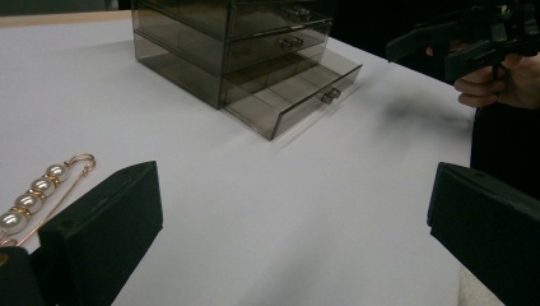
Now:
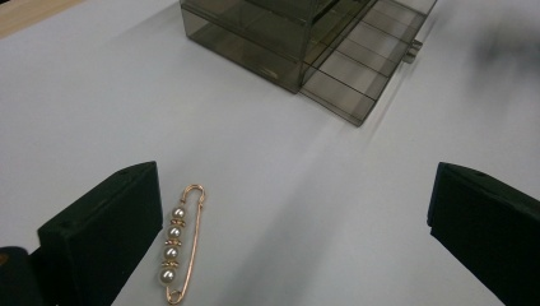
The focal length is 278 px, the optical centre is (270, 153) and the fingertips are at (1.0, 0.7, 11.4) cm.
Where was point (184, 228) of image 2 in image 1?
[56, 185]
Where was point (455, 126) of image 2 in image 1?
[360, 154]
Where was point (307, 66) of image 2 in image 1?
[231, 84]
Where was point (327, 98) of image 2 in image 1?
[248, 116]
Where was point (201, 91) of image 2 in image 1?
[132, 95]
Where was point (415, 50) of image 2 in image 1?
[333, 95]
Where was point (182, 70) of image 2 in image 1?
[121, 80]
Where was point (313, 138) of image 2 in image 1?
[225, 142]
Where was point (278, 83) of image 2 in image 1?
[205, 100]
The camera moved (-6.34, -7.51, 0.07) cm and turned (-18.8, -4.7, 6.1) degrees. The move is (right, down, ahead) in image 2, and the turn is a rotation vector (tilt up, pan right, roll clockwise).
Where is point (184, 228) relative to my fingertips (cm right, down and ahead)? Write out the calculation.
Same point in image 1: (56, 185)
Lens distortion: small
Corrected for the turn = (56, 185) rotated by (18.8, 4.7, -6.1) degrees = (89, 114)
Shift in y = 114 - 228 = -114 px
Pixels from centre = 114 - 153 = -39 px
Depth = (focal length * move down - pixels from centre * move ahead) / shift = (278 * (-7.51) - (-39) * 0.07) / (-114) = (-2087.78 - (-2.73)) / (-114) = -2085.05 / (-114) = 18.3 cm
Right of the camera = (x - centre x) * depth / focal length = (184 - 270) * 18.3 / 278 = -5.7 cm
Down from the camera = (y - centre y) * depth / focal length = (228 - 153) * 18.3 / 278 = 4.9 cm
From the fingertips = (right, down, depth) - fingertips = (-5.7, 4.9, 18.3) - (1.0, 0.7, 11.4) = (-6.7, 4.2, 6.9) cm
If I closed now, would that point be between the fingertips? no
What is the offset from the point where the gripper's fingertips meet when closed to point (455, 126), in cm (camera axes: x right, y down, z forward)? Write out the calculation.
Same point in image 1: (360, 154)
Lens distortion: small
Corrected for the turn = (360, 154) rotated by (18.8, 4.7, -6.1) degrees = (387, 46)
Shift in y = 46 - 126 = -80 px
Pixels from centre = 46 - 153 = -107 px
Depth = (focal length * move down - pixels from centre * move ahead) / shift = (278 * (-7.51) - (-107) * 0.07) / (-80) = (-2087.78 - (-7.49)) / (-80) = -2080.29 / (-80) = 26.0 cm
Right of the camera ≈ 17.5 cm
Down from the camera ≈ -2.5 cm
From the fingertips = (right, down, depth) - fingertips = (17.5, -2.5, 26.0) - (1.0, 0.7, 11.4) = (16.5, -3.2, 14.6) cm
If I closed now, would that point be between the fingertips? no
